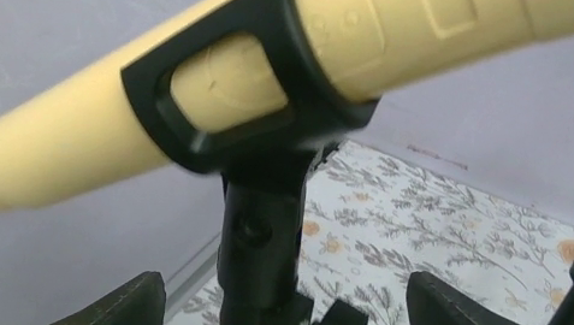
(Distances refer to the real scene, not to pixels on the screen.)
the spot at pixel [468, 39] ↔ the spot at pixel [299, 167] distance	5 cm
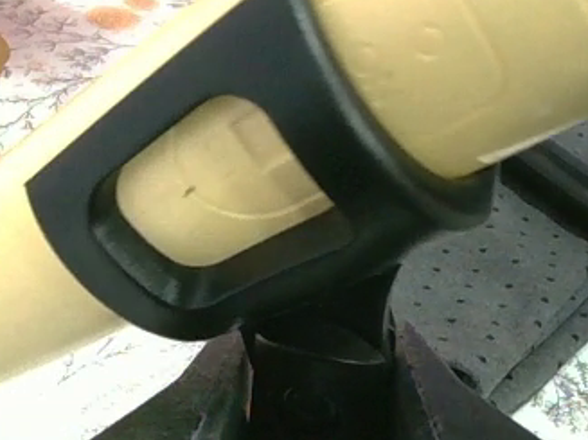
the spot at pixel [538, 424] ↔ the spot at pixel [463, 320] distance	6 cm
